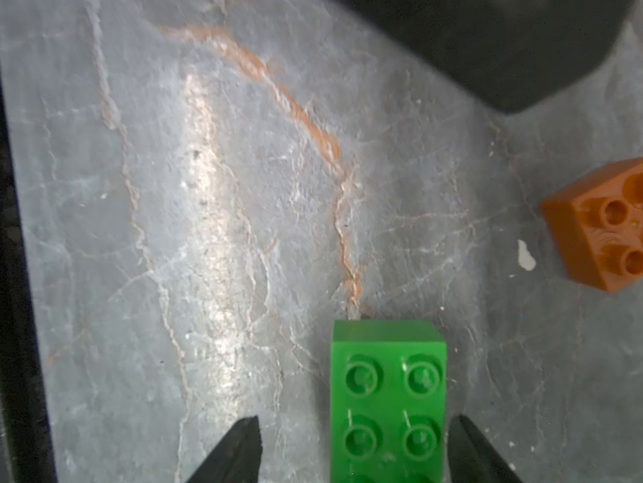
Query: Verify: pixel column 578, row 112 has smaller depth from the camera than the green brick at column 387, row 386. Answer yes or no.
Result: no
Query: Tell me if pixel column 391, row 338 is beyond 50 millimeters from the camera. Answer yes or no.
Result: yes
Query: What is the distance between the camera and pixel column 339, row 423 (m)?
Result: Estimated at 0.090 meters.
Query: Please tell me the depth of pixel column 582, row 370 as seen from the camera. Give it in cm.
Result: The depth is 12.1 centimeters.
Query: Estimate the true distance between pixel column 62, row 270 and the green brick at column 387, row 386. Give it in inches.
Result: About 5.0 inches, straight-line.
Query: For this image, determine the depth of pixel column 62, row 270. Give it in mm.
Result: It's roughly 136 millimeters from the lens.
